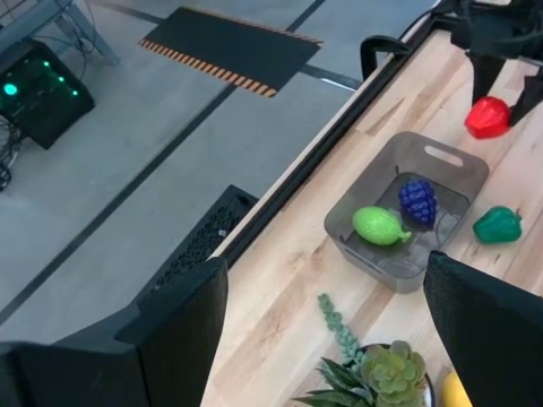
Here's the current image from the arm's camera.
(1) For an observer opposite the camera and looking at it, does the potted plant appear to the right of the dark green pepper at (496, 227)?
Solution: Yes
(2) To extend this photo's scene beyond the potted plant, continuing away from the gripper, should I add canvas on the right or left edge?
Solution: Right
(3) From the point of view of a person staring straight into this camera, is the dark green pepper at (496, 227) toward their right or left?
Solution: Left
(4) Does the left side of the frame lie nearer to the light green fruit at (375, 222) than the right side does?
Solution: No
